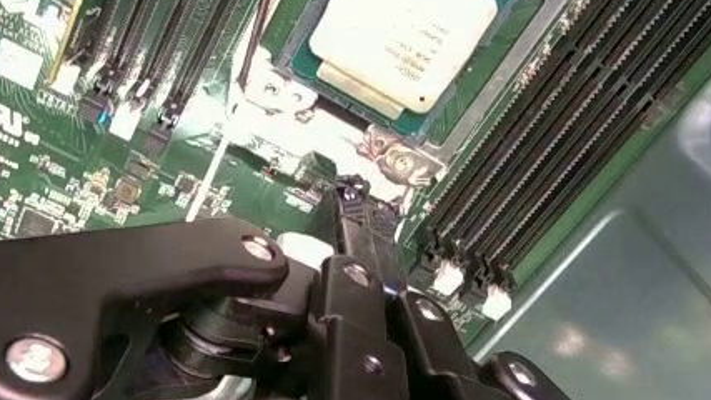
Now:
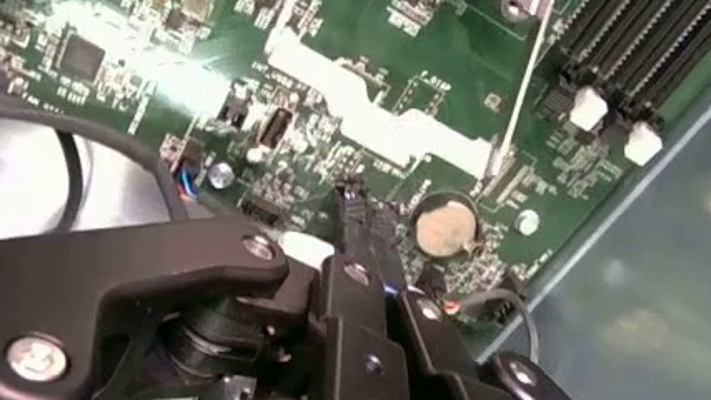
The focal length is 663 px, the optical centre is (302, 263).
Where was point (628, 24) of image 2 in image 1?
[483, 206]
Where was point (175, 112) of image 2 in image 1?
hidden
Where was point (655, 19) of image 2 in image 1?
[505, 202]
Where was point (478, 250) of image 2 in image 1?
hidden
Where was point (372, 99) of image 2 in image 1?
hidden
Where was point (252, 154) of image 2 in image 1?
hidden
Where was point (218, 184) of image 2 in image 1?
hidden
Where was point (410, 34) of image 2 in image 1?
[304, 211]
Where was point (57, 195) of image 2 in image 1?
hidden
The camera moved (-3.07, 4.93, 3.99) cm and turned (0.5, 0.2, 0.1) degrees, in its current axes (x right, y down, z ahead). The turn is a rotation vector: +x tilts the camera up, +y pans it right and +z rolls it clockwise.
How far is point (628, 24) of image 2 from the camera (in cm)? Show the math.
Match in image 1: (483, 206)
Lens distortion: small
Without the rotation = (483, 206) rotated by (-0.5, -0.2, -0.1) degrees = (480, 212)
Parallax in y = 212 − 24 = 188 px
Pixels from centre = 212 − 263 = -51 px
Depth = (focal length × move down − pixels from centre × move ahead) ÷ parallax = (663 × 4.93 − (-51) × 3.99) ÷ 188 = (3268.59 − (-203.49)) ÷ 188 = 3472.08 ÷ 188 = 18.5 cm
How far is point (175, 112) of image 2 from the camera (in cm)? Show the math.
Match in image 1: hidden, so can't triangulate
Depth ≈ 20.0 cm
